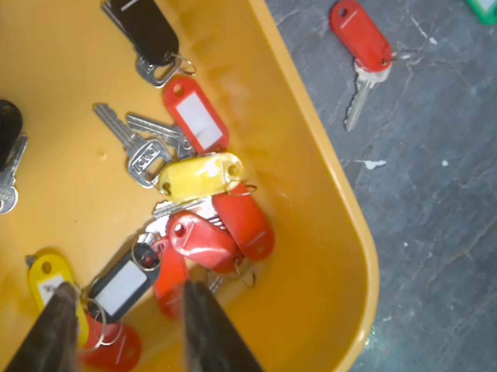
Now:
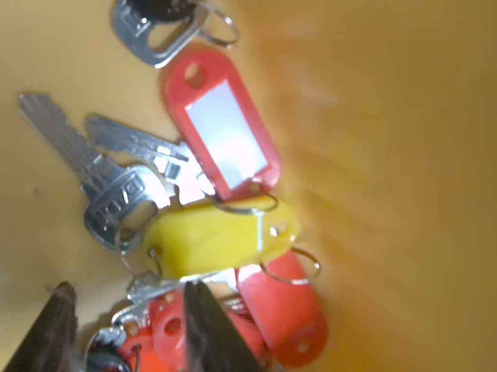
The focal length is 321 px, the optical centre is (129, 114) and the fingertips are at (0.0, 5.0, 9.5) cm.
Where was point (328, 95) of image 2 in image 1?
[246, 93]
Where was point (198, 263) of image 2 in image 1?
[191, 192]
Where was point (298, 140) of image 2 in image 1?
[236, 119]
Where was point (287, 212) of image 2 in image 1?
[236, 159]
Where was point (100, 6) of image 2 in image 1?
[130, 61]
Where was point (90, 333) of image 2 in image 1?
[133, 239]
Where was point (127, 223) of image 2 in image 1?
[150, 170]
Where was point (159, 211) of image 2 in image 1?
[166, 163]
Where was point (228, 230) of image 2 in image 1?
[205, 171]
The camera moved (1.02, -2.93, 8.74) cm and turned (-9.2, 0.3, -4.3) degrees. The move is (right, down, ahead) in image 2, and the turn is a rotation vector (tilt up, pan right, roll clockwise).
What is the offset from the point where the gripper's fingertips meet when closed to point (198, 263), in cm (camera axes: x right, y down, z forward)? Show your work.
Same point in image 1: (191, 192)
Lens distortion: small
With the camera's turn undone = (191, 192) rotated by (9.2, -0.3, 4.3) degrees = (184, 143)
Shift in y = 143 − 263 = -120 px
Pixels from centre = 143 − 114 = 29 px
Depth = (focal length × move down − pixels from centre × move ahead) ÷ shift = (321 × (-2.93) − 29 × 8.74) ÷ (-120) = (-940.53 − 253.46) ÷ (-120) = -1193.99 ÷ (-120) = 9.9 cm
Right of the camera ≈ 2.1 cm
Down from the camera ≈ 4.3 cm
From the fingertips = (right, down, depth) − fingertips = (2.1, 4.3, 9.9) − (0.0, 5.0, 9.5) = (2.1, -0.7, 0.4) cm
Would closing now pinch that exact spot? maybe
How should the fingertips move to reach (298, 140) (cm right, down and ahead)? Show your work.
Same point in image 1: (236, 119)
Lens distortion: small
With the camera's turn undone = (236, 119) rotated by (9.2, -0.3, 4.3) degrees = (236, 75)
Shift in y = 75 − 140 = -65 px
Pixels from centre = 75 − 114 = -39 px
Depth = (focal length × move down − pixels from centre × move ahead) ÷ shift = (321 × (-2.93) − (-39) × 8.74) ÷ (-65) = (-940.53 − (-340.86)) ÷ (-65) = -599.67 ÷ (-65) = 9.2 cm
Right of the camera = (x − centre x) × depth ÷ focal length = (298 − 129) × 9.2 ÷ 321 = 4.8 cm
Down from the camera = (y − centre y) × depth ÷ focal length = (140 − 114) × 9.2 ÷ 321 = 0.7 cm
From the fingertips = (right, down, depth) − fingertips = (4.8, 0.7, 9.2) − (0.0, 5.0, 9.5) = (4.8, -4.3, -0.3) cm
Would closing now pinch that exact spot? no
